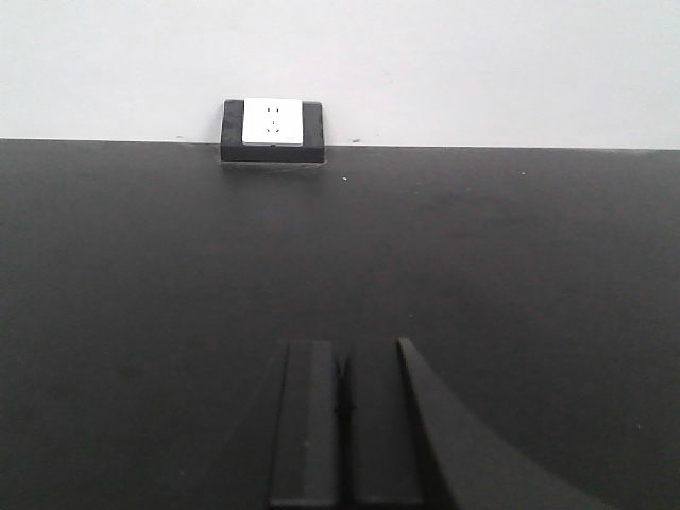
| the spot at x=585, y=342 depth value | 42.1 cm |
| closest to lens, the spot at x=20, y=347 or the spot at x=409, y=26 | the spot at x=20, y=347 |
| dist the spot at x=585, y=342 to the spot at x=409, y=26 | 55.4 cm |
